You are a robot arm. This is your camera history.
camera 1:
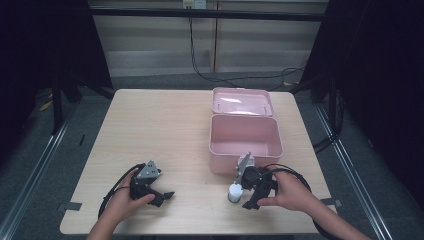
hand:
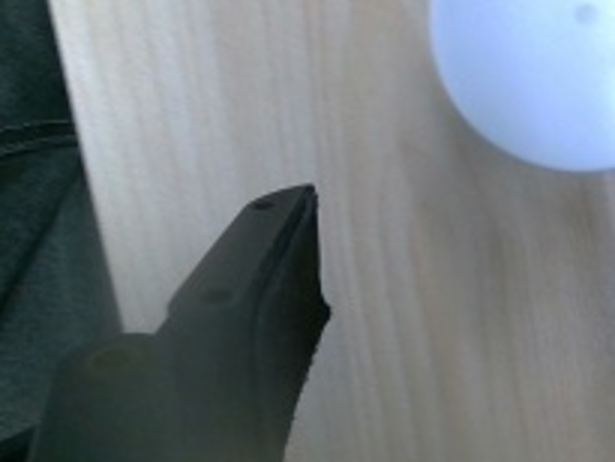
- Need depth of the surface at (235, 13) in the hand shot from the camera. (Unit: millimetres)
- ~147 mm
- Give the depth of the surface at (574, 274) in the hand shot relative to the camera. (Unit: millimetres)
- ~134 mm
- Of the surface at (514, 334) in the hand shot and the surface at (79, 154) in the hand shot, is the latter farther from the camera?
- yes
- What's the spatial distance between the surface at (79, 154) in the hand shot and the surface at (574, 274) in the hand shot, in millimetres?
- ~199 mm
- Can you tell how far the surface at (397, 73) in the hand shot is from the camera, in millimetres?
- ~139 mm
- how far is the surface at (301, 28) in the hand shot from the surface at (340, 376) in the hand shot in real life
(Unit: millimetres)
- ~79 mm
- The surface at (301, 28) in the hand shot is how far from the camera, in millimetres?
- ~143 mm
